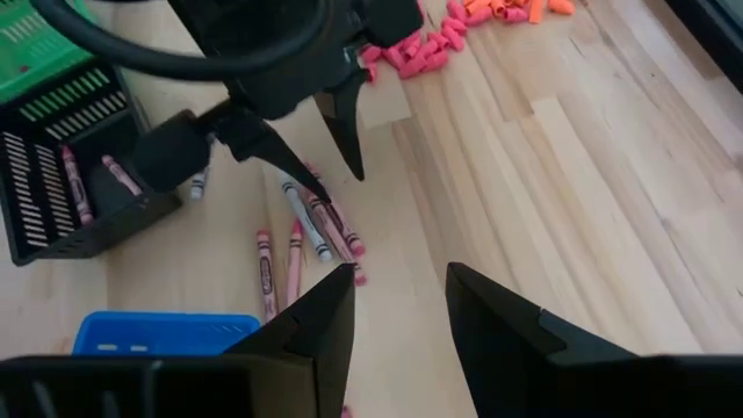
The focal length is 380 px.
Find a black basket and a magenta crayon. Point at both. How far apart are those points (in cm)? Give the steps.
Black basket: at (76, 112), depth ≈ 33.4 cm
Magenta crayon: at (71, 166), depth ≈ 33.2 cm
Offset across the image ≈ 4.9 cm
Depth offset = 33.4 - 33.2 = 0.2 cm
Distance = sqrt(offset across the image^2 + depth offset^2) = sqrt(4.9^2 + 0.2^2) = 4.9 cm
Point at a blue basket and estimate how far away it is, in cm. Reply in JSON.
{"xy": [117, 332], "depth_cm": 23.6}
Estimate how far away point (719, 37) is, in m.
0.31
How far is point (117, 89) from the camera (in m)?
0.34
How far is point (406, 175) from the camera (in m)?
0.30
